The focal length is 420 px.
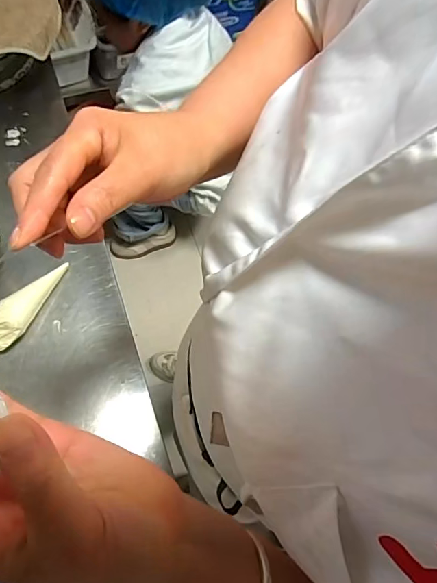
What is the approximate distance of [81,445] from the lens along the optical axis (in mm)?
192

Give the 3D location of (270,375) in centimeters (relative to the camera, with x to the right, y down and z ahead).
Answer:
(2.5, 4.7, 22.7)

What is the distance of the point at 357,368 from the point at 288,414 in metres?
0.041

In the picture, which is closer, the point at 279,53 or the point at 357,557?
the point at 357,557

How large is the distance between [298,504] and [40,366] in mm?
454

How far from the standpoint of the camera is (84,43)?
4.946ft

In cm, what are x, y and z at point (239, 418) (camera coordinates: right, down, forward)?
(1.0, 7.4, 23.7)

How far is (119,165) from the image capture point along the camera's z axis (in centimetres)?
23.6

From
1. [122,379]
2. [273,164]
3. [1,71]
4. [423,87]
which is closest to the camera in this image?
[423,87]

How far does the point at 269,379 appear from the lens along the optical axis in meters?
0.227

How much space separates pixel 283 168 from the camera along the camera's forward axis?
26.2 centimetres

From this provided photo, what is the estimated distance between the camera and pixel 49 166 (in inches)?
8.79

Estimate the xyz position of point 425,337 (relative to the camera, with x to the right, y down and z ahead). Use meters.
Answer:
(0.079, 0.021, 0.185)

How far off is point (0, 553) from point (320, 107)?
0.253 m

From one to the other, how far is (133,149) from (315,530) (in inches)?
8.49

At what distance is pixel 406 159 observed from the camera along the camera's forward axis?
185 mm

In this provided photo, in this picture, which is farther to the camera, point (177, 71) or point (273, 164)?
point (177, 71)

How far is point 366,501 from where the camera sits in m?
0.182

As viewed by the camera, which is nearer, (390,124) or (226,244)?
(390,124)

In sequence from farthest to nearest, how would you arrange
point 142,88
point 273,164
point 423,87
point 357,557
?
point 142,88
point 273,164
point 423,87
point 357,557

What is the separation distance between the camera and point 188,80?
1032 millimetres

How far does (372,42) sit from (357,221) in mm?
84

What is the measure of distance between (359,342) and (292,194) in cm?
8.6
